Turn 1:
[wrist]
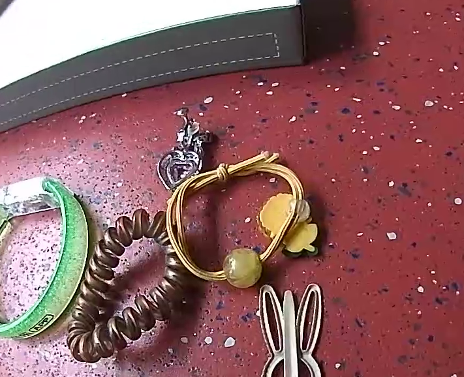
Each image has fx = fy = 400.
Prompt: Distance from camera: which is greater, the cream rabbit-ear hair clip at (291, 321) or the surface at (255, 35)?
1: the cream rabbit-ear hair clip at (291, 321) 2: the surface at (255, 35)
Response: 2

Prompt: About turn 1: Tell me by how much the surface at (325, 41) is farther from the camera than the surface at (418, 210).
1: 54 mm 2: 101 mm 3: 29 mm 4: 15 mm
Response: 1

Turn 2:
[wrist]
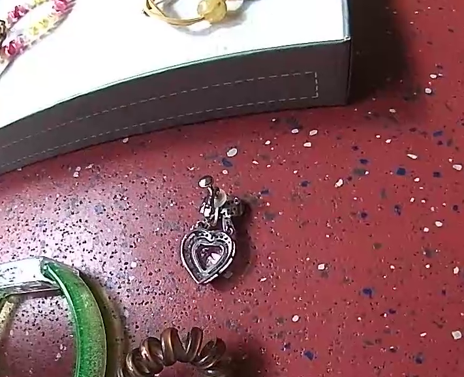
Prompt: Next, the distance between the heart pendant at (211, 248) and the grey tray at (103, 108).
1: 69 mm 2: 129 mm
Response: 1

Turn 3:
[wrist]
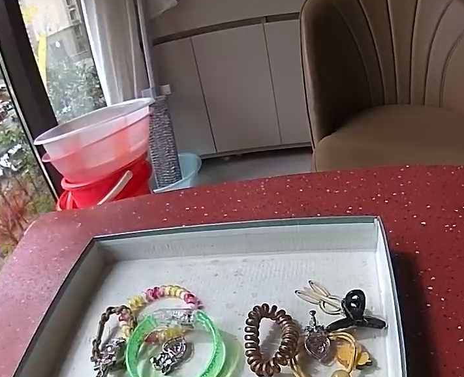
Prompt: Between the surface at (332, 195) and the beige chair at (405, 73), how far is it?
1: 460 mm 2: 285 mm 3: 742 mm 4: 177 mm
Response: 3

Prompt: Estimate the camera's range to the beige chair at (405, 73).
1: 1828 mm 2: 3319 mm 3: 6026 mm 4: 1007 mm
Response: 4

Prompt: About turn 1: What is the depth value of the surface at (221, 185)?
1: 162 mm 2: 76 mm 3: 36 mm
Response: 1

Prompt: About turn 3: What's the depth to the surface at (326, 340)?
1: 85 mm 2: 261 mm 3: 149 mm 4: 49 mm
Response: 2

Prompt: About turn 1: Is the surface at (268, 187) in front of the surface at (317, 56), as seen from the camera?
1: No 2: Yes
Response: 2

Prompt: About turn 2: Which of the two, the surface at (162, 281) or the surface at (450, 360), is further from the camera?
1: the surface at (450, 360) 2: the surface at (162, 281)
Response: 2

